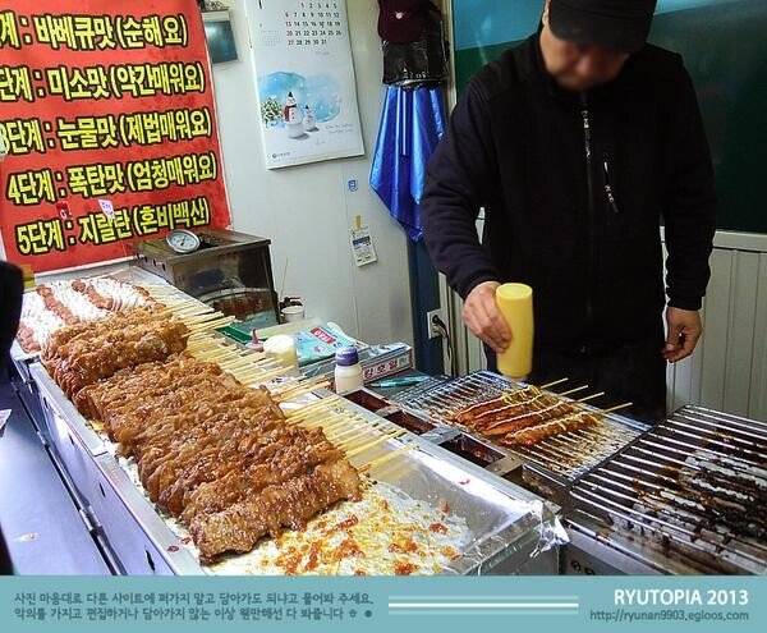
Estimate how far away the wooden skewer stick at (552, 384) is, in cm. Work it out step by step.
Endpoints: (540, 387), (568, 379)
Physical span ~ 9.7 cm
Span in the image = sqrt((568 - 540)**2 + (387 - 379)**2) = 29 px
Focal length ~ 650 px
Distance from the camera = focal length * physical span / span in the image = 650 * 9.7 / 29 = 217.4 cm
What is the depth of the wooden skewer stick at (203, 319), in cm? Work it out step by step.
Endpoints: (179, 319), (229, 318)
Physical span ~ 20.4 cm
Span in the image = sqrt((229 - 179)**2 + (319 - 318)**2) = 50 px
Distance from the camera = focal length * physical span / span in the image = 650 * 20.4 / 50 = 265.2 cm
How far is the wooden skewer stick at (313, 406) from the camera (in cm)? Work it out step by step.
Endpoints: (285, 411), (339, 401)
Physical span ~ 15.7 cm
Span in the image = sqrt((339 - 285)**2 + (411 - 401)**2) = 55 px
Distance from the camera = focal length * physical span / span in the image = 650 * 15.7 / 55 = 185.5 cm
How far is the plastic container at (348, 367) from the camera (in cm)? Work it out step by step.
Endpoints: (348, 346), (348, 393)
Physical span ~ 18.2 cm
Span in the image = 393 - 346 = 47 px
Distance from the camera = focal length * physical span / span in the image = 650 * 18.2 / 47 = 251.7 cm
